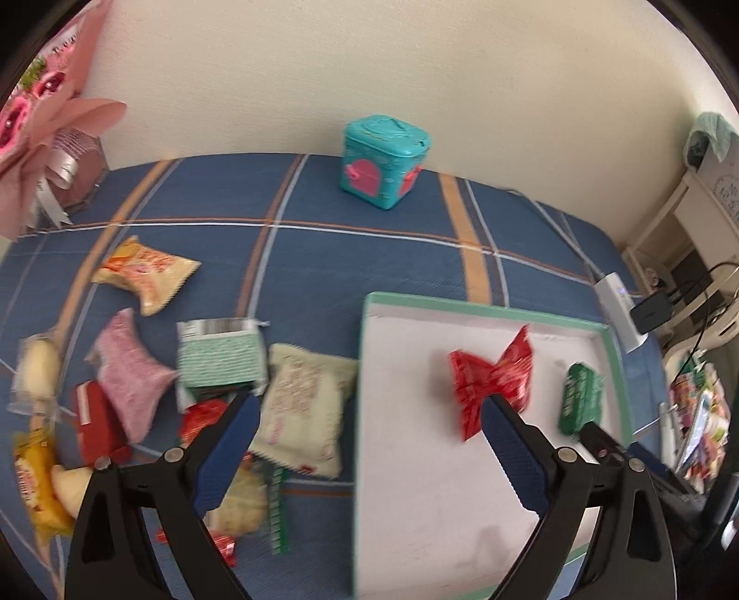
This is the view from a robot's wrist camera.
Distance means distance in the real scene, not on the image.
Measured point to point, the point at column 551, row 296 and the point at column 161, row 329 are 0.399 meters apart.
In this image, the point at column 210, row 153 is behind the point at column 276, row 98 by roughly 0.051 meters.
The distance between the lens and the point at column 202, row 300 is 0.210 meters.
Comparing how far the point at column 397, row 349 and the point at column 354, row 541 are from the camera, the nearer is the point at column 354, row 541.
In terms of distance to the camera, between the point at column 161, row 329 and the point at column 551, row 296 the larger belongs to the point at column 551, row 296.
